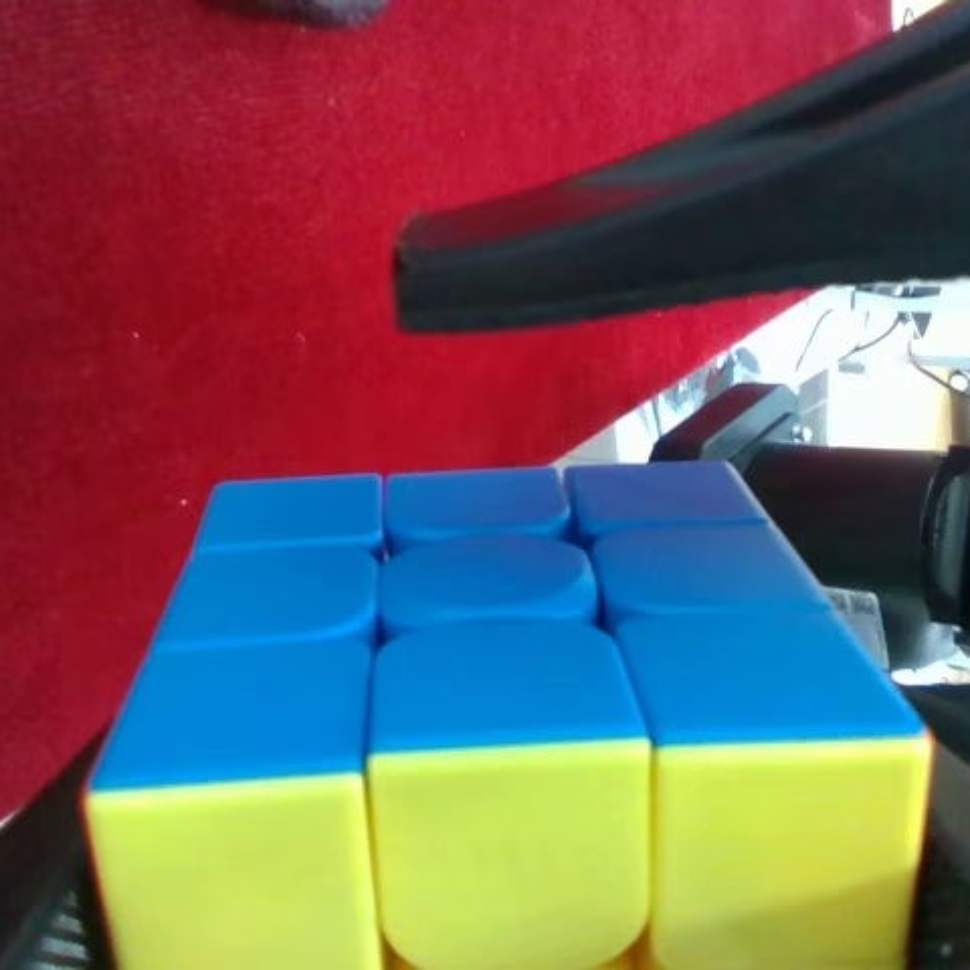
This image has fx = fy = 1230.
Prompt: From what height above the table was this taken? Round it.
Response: 31 centimetres

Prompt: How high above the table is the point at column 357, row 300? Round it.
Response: 0 centimetres

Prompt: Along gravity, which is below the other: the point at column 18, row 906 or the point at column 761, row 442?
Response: the point at column 761, row 442

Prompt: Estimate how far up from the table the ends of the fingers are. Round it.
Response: 24 centimetres

